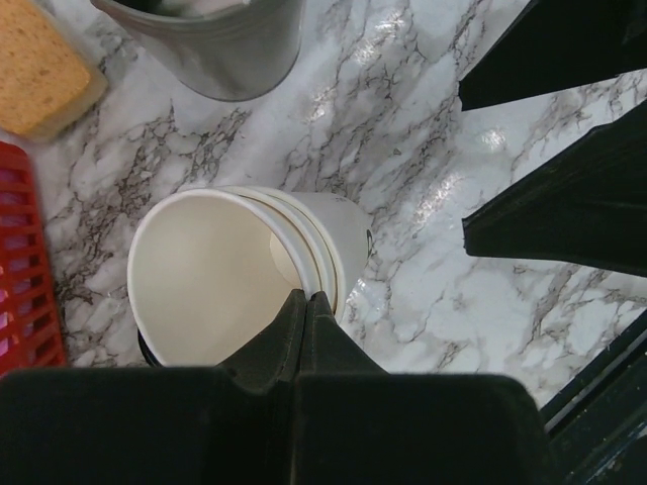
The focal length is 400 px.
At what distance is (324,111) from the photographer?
30.4 centimetres

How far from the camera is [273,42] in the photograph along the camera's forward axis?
202mm

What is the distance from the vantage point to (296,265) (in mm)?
142

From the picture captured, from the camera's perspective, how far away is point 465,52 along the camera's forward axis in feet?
1.013

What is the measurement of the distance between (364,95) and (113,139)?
191 mm

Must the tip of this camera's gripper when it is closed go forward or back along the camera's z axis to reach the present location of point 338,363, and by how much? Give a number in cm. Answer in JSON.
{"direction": "back", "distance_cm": 6.9}

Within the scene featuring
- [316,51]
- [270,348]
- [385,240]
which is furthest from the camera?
[385,240]

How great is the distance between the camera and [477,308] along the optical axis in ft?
1.147

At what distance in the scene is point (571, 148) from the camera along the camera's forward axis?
102 millimetres

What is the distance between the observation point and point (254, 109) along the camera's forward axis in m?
0.298

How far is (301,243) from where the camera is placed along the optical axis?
0.154 meters

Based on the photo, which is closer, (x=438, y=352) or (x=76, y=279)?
(x=76, y=279)

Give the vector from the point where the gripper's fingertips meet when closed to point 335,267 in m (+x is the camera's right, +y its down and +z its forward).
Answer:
(0.010, -0.010, 0.024)

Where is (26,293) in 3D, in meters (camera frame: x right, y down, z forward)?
(-0.197, 0.030, 0.258)

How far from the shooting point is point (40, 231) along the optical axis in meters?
0.283

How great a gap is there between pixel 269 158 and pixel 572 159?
0.236m

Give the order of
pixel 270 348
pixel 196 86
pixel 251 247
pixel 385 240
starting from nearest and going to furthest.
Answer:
1. pixel 270 348
2. pixel 251 247
3. pixel 196 86
4. pixel 385 240

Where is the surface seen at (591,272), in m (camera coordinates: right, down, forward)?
(0.242, 0.023, 0.358)

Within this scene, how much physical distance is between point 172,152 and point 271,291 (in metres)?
0.143

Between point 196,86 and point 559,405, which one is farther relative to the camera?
point 559,405

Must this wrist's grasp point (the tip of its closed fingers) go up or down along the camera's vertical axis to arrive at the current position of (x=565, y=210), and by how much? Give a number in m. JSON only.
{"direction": "up", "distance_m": 0.029}

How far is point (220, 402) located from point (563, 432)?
457 mm

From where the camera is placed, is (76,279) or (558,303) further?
(558,303)

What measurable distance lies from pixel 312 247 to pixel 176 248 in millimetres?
69

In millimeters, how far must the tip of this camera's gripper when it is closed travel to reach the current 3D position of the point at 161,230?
73

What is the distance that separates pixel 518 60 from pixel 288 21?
0.354ft

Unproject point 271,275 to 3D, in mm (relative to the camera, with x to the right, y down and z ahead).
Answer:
(-33, 17, 239)
